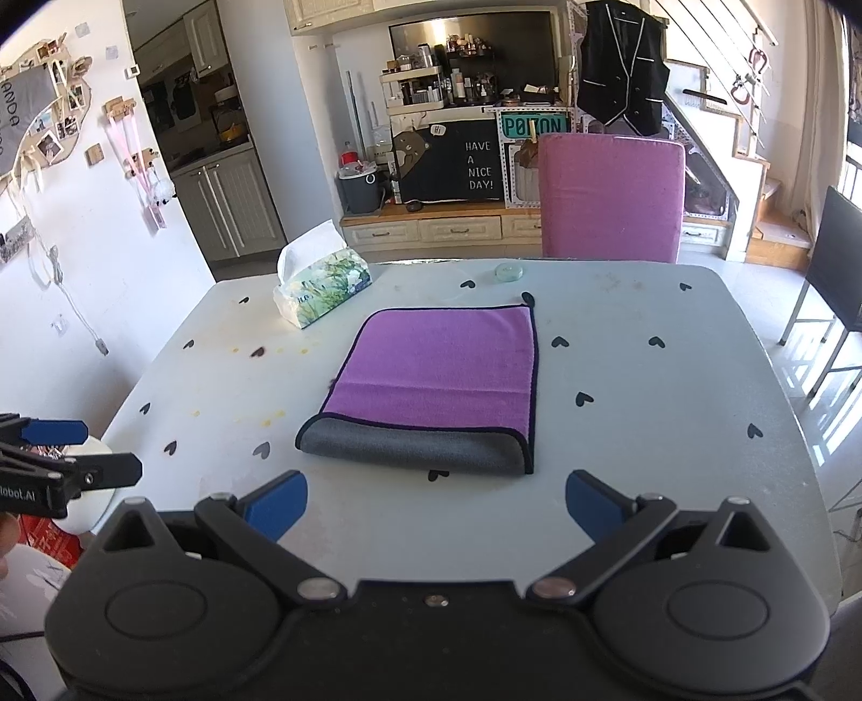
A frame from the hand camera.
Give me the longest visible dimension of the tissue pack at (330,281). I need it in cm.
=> 18.5
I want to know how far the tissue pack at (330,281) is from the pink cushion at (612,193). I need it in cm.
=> 159.5
